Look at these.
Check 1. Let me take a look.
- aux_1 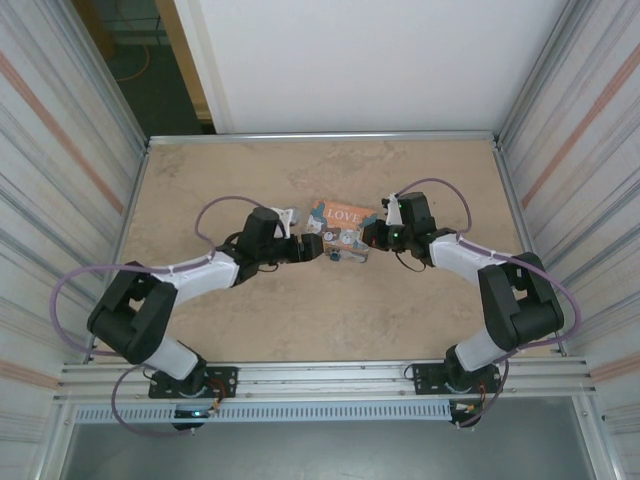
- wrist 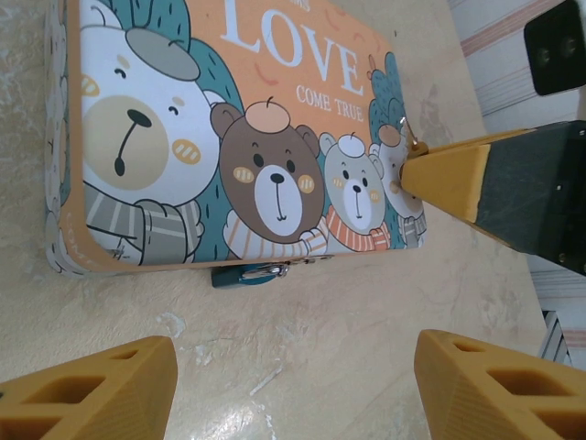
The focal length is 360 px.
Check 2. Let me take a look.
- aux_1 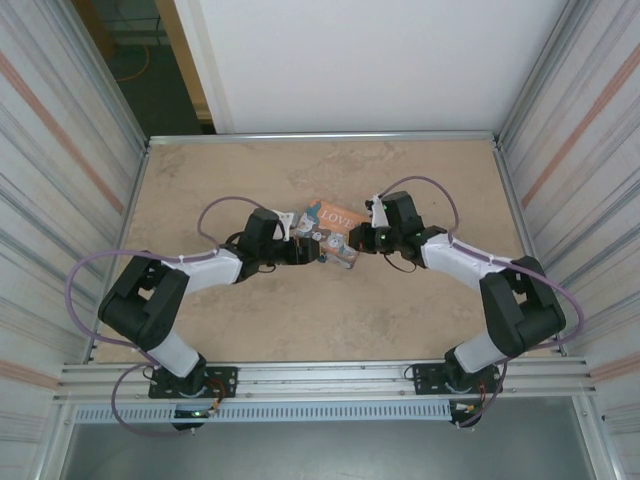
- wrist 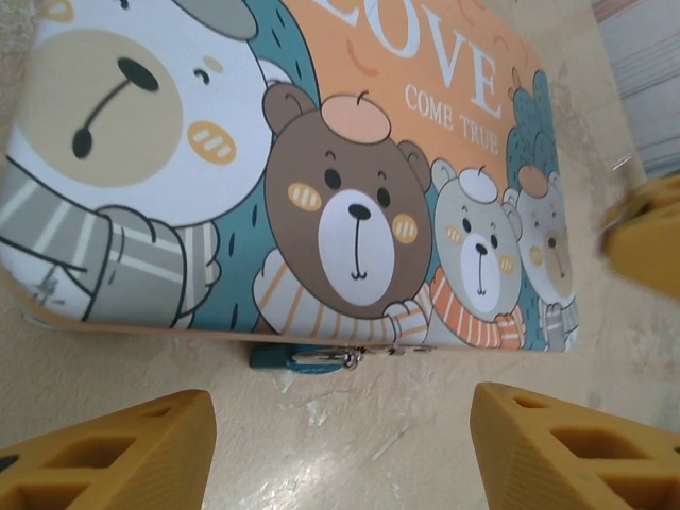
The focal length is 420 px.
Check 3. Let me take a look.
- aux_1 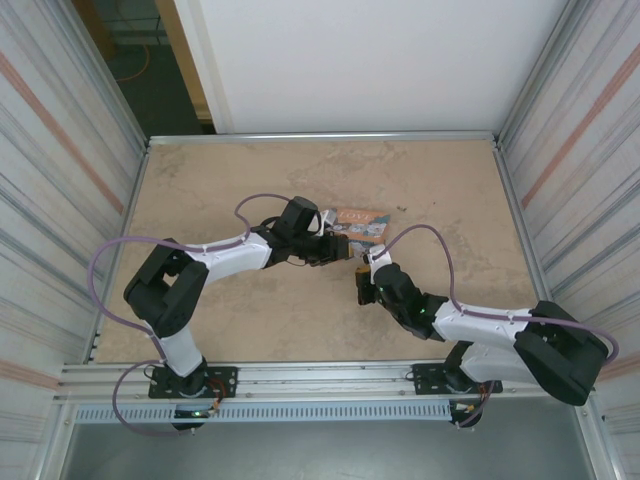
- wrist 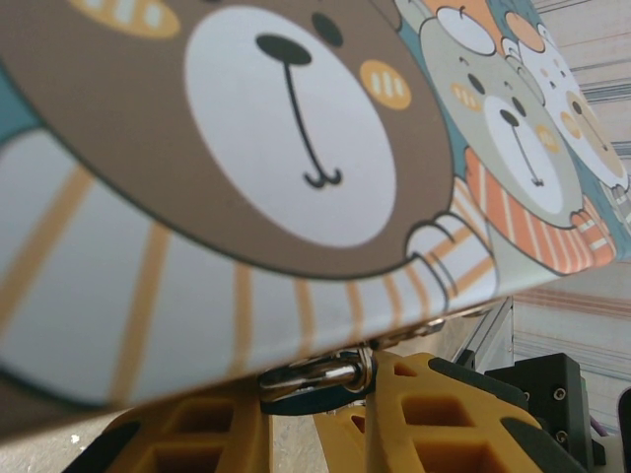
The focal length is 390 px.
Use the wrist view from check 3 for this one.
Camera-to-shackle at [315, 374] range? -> Estimated at 0.071 m.
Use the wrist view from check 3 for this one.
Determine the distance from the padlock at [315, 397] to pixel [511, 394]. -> Straight line: 0.099 m.
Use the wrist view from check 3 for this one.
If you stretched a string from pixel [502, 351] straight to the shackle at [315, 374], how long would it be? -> The distance is about 0.648 m.
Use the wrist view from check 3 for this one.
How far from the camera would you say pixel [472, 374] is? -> It's about 0.141 m away.
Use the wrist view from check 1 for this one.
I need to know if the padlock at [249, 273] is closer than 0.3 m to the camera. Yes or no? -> yes
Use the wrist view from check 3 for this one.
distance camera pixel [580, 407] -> That's 0.147 m.
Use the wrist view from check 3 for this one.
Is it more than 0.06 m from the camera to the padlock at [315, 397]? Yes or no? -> yes
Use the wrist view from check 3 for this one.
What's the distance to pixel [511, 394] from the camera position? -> It's roughly 0.138 m from the lens.
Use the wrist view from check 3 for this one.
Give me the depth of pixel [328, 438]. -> Roughly 0.134 m.
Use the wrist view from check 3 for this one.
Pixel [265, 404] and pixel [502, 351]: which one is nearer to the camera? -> Pixel [265, 404] is nearer.
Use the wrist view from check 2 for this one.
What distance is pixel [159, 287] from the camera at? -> Close to 0.065 m.
